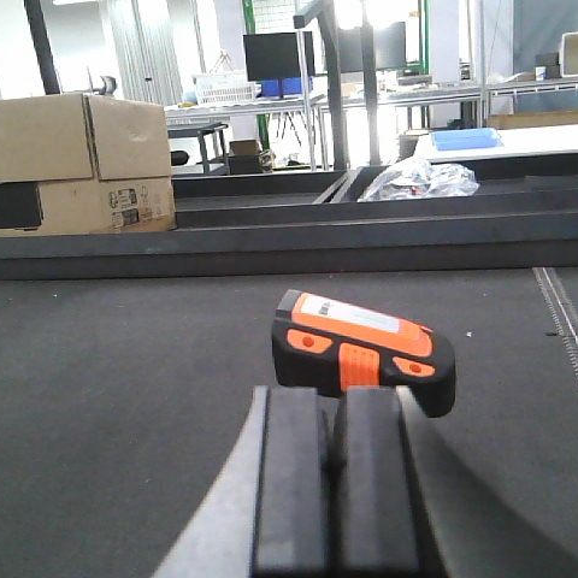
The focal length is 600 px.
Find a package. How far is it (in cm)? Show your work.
Pixel: (412, 177)
Opposite edges: (375, 180), (473, 174)
Span in the image = √((473 − 375)² + (180 − 174)²) = 98 px
Real span ≈ 26.5 cm
Distance from the camera = focal length × real span / span in the image = 600 × 26.5 / 98 = 162.2 cm
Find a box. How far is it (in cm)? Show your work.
Pixel: (62, 163)
Opposite edges: (55, 96), (60, 234)
Span in the image = √((60 − 55)² + (234 − 96)²) = 138 px
Real span ≈ 21.9 cm
Distance from the camera = focal length × real span / span in the image = 600 × 21.9 / 138 = 95.2 cm
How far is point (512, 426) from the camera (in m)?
0.505
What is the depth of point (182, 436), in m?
0.538
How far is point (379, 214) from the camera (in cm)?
111.0
